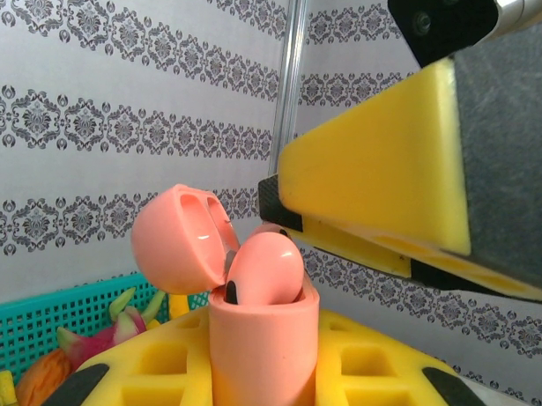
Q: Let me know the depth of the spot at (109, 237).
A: 52.7 cm
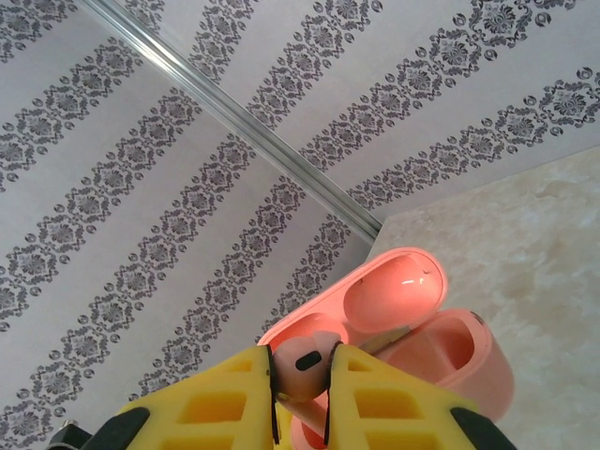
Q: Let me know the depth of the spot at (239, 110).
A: 73.4 cm
